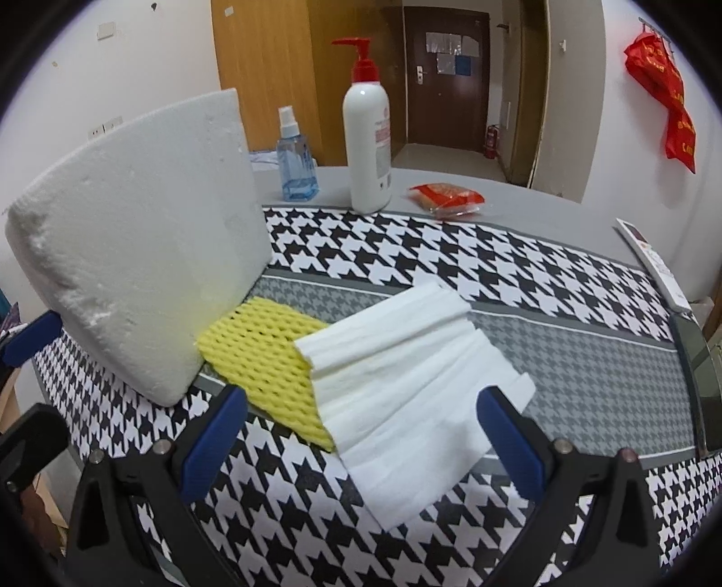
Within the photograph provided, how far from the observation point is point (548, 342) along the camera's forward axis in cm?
16.7

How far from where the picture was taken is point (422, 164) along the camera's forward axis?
2584mm

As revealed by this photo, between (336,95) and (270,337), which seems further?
(336,95)

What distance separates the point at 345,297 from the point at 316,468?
12.5 cm

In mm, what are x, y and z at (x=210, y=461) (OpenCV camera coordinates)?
(-52, 53, 74)

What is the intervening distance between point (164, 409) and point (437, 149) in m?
3.734

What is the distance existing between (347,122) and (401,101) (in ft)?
10.887

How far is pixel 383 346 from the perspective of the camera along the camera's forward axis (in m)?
0.149

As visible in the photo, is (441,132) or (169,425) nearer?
(169,425)

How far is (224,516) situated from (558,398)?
209 mm

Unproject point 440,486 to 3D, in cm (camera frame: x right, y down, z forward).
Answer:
(3.9, 8.9, 11.2)

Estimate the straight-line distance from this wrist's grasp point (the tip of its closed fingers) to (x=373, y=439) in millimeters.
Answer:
32

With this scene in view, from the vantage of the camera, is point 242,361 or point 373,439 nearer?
point 373,439

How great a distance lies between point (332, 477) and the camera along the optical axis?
0.121 meters

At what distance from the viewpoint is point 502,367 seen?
0.153 metres

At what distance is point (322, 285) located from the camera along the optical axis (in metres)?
0.221

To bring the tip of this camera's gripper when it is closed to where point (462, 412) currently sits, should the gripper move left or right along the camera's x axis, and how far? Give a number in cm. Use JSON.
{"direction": "right", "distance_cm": 5.4}

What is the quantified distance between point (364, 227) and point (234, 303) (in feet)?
0.496

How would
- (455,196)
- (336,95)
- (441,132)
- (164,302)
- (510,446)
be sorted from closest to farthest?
1. (510,446)
2. (164,302)
3. (455,196)
4. (336,95)
5. (441,132)

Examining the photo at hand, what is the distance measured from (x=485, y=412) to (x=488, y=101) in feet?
12.534

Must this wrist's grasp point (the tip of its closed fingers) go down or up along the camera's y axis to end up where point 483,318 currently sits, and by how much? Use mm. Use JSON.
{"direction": "up", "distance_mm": 28}

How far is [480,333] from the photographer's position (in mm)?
170

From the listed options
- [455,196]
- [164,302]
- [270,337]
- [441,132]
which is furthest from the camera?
[441,132]

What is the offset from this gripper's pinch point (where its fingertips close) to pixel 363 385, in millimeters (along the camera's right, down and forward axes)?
(0, 4, 10)

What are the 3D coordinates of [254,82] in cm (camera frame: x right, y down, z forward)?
(-55.8, -116.4, 99.8)

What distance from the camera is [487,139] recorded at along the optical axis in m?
2.733

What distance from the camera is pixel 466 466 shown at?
11.7 cm
